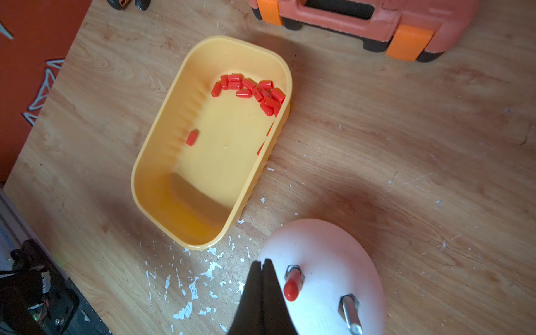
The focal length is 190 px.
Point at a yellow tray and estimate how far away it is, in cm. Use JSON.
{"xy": [192, 185], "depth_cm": 30.8}
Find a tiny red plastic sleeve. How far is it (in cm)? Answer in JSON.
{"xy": [265, 84], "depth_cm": 28.3}
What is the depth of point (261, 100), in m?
0.287
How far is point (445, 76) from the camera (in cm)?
23.1
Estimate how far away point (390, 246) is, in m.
0.223
